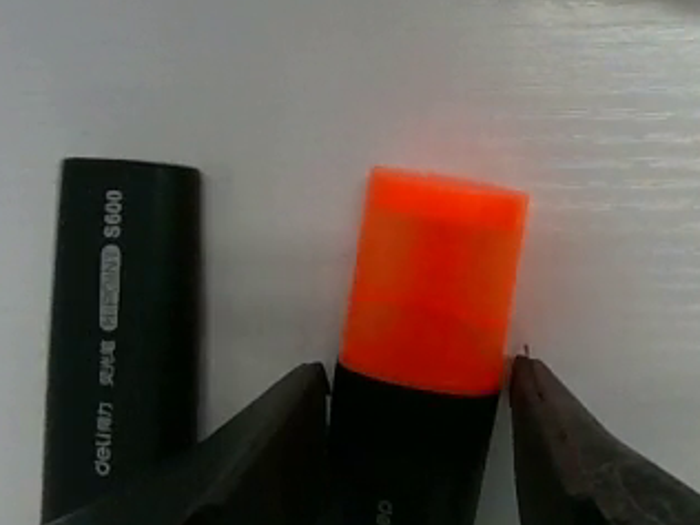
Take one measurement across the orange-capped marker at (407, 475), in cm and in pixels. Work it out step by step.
Actual size ≈ 2.4 cm
Endpoints: (329, 462), (477, 487)
Size in the image = √((477 - 329)² + (487 - 462)²) = 150 px
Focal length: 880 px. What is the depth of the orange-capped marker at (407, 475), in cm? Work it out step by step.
Depth = focal length · actual size / size in the image = 880 · 2.4 / 150 = 14.1 cm
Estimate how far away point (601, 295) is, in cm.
14.8
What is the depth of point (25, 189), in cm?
15.7
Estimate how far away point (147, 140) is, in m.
0.153
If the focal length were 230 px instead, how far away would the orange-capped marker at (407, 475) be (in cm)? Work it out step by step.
Depth = focal length · actual size / size in the image = 230 · 2.4 / 150 = 3.7 cm
